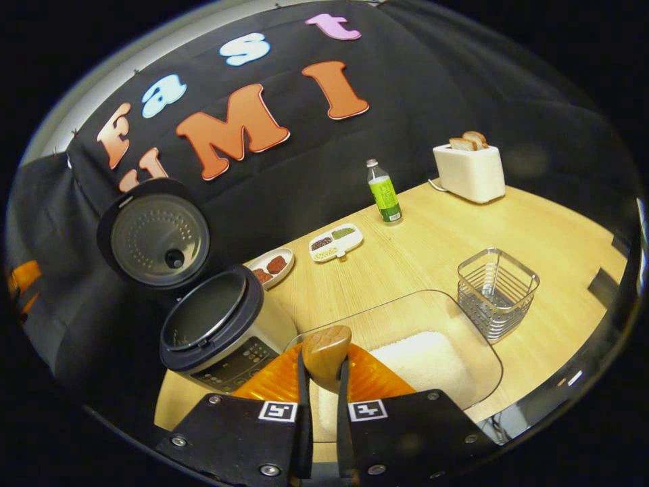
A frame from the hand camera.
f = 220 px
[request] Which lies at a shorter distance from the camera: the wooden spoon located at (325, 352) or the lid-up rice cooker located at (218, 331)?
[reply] wooden spoon
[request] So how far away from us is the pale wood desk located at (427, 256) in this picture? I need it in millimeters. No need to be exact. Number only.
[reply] 416
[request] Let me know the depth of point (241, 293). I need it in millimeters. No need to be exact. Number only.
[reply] 286
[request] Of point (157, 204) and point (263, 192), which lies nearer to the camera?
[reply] point (157, 204)
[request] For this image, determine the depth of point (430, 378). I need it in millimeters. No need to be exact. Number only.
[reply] 192
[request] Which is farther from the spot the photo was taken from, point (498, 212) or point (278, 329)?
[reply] point (498, 212)
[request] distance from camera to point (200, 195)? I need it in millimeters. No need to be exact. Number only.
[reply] 729
